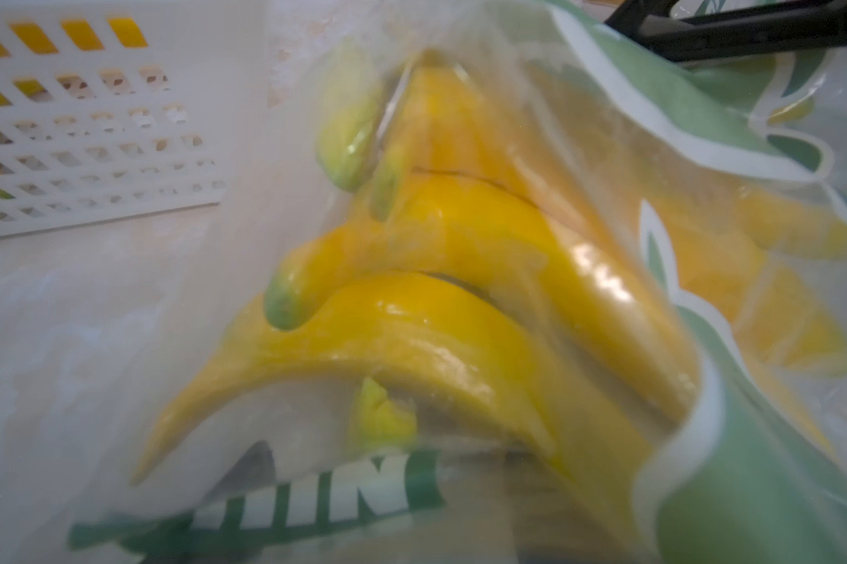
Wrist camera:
- What is the projected distance from the fingertips to the white basket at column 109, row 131 along the approach direction? Reply in plain English.
- Approx. 56 mm.
- need the TCP aimed at the white basket, camera frame up or down? Reply in plain English.
- Camera frame says up.
- How far to the left or right of where the gripper is pointing is the white basket? Reply in plain English.
- Approximately 94 mm left.
